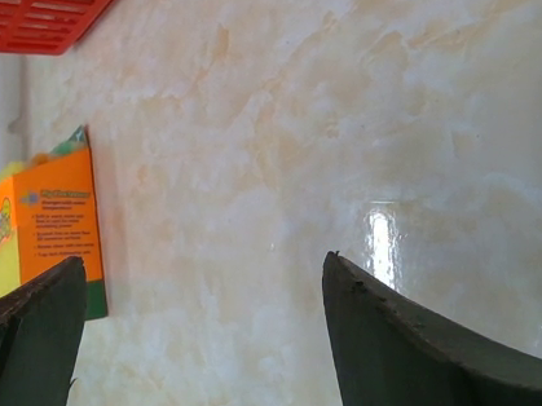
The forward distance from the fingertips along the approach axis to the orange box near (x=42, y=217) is 15.1 cm.
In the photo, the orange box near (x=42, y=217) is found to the left of the gripper.
